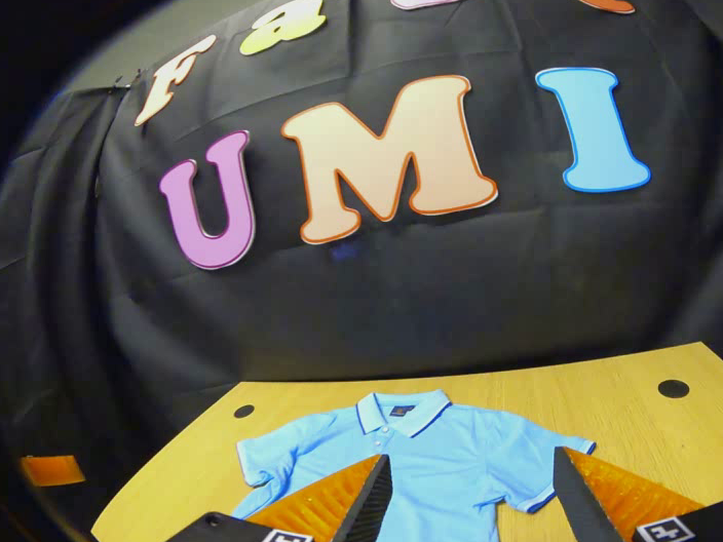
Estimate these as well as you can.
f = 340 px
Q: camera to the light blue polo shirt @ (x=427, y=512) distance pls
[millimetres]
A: 272
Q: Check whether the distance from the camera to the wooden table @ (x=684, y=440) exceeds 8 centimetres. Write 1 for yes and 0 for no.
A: 1
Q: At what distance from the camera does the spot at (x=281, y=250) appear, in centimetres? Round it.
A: 63
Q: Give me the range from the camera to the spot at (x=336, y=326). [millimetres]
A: 631
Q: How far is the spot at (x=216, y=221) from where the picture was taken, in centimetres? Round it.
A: 66
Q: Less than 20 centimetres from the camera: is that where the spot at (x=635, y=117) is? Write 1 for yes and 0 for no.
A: 0
